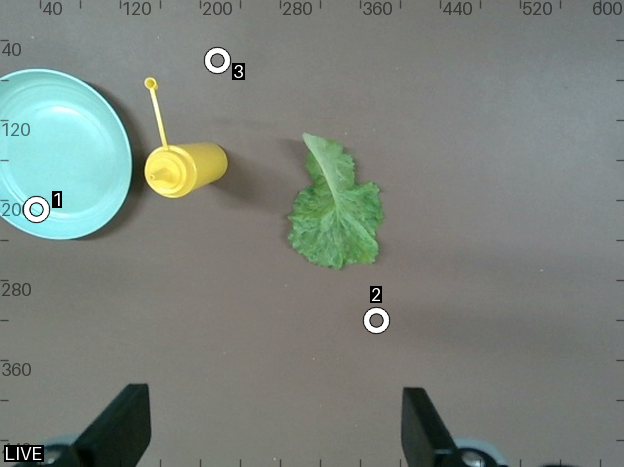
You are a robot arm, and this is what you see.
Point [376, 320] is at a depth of 56.3 cm.
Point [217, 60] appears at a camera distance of 50.0 cm.
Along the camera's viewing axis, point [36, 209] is 53.5 cm out.
